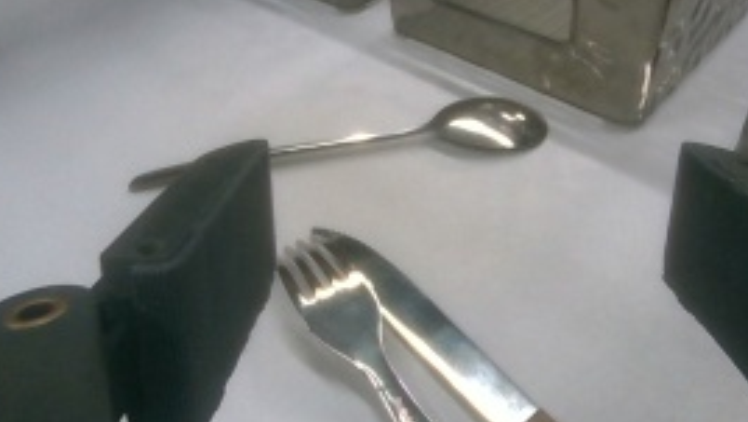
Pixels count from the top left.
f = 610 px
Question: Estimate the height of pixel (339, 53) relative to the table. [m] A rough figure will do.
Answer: 0.00m

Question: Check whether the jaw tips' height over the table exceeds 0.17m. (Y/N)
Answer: N

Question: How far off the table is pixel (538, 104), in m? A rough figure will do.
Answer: 0.00m

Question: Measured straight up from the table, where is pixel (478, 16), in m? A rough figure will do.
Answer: 0.03m

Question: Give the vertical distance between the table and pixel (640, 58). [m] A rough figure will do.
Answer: 0.04m

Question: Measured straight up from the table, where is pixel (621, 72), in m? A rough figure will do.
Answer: 0.03m

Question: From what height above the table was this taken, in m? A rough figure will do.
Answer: 0.18m

